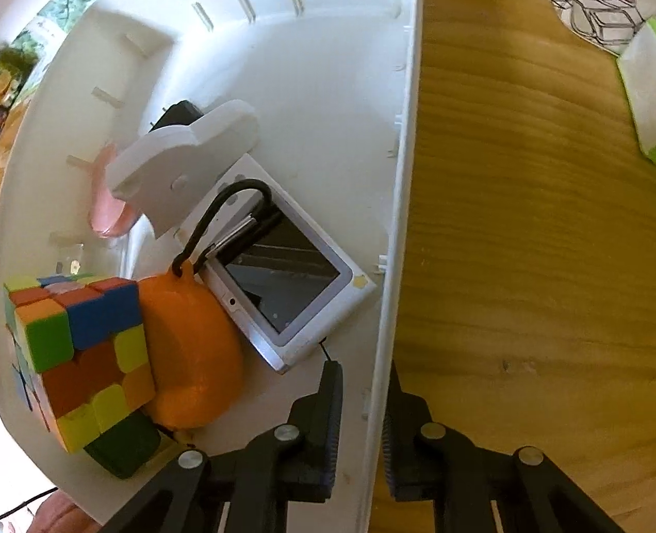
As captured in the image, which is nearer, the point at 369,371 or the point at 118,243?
the point at 369,371

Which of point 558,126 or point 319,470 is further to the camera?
point 558,126

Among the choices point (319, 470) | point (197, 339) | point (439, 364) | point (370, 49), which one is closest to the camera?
point (319, 470)

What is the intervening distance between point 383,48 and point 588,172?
0.14 metres

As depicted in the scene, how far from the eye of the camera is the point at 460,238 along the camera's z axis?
146 millimetres

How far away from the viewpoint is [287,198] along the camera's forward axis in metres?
0.14

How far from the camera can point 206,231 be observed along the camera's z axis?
0.14 m

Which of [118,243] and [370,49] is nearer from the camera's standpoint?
[370,49]

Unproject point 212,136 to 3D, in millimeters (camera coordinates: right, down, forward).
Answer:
(-58, -64, 142)

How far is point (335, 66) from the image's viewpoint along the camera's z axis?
6.56 inches

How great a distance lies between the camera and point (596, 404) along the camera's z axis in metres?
0.12

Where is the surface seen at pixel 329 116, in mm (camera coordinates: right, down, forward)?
(-1, -83, 164)

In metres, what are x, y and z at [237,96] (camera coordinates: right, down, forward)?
(-0.060, -0.109, 0.178)

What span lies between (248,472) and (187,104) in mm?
187

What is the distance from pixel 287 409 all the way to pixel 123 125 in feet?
0.80

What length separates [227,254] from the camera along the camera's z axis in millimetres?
139

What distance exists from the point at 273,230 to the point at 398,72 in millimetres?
118

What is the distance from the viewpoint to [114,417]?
3.85 inches

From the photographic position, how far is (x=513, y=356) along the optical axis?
5.29 inches

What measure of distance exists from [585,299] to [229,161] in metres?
0.20

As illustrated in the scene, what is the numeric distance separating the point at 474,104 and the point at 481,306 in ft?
0.37

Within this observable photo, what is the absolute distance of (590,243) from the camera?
5.12 inches

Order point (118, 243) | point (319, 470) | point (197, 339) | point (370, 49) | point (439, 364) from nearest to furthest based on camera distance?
point (319, 470) < point (197, 339) < point (439, 364) < point (370, 49) < point (118, 243)
